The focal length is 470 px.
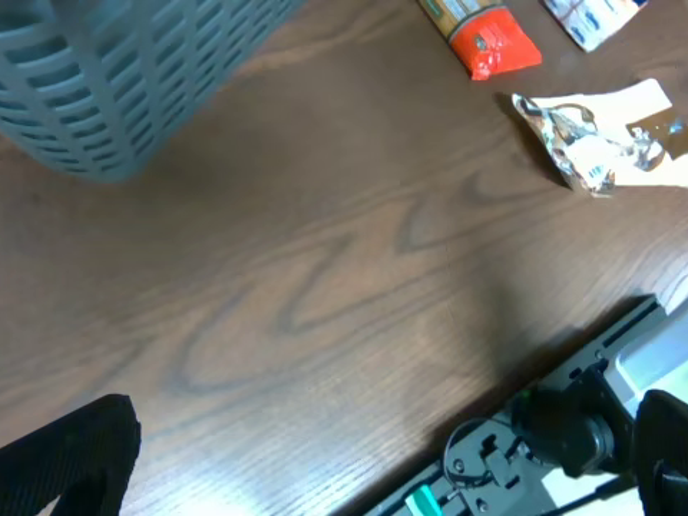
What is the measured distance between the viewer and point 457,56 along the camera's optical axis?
1.702 feet

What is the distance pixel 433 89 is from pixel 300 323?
0.952ft

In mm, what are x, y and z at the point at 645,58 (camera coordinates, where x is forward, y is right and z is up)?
(594, 396, 263)

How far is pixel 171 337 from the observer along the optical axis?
38.3cm

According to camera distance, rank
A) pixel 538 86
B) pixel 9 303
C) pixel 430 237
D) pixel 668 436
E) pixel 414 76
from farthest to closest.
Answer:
pixel 538 86 > pixel 414 76 > pixel 430 237 > pixel 9 303 > pixel 668 436

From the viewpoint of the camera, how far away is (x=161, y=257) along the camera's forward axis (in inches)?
15.57

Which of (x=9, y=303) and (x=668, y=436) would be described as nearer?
(x=668, y=436)

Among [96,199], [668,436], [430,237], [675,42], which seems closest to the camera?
[668,436]

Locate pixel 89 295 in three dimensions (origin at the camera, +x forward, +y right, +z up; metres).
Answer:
(0.375, -0.203, -0.030)

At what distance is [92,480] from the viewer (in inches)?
3.41

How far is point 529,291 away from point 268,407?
28.1cm

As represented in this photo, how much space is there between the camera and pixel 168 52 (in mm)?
284

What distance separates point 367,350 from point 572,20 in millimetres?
467

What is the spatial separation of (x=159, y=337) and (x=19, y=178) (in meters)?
0.173

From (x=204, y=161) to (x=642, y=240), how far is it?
486 mm

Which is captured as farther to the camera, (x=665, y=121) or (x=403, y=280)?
(x=665, y=121)

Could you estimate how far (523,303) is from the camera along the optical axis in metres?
0.468

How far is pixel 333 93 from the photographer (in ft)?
1.546

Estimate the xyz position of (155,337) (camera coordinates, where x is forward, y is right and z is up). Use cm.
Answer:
(38.0, -15.2, -6.4)

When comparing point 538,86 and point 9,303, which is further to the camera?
point 538,86

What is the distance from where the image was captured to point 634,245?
1.703ft

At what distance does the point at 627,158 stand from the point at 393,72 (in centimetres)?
27.2

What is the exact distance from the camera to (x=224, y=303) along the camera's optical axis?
0.399 m
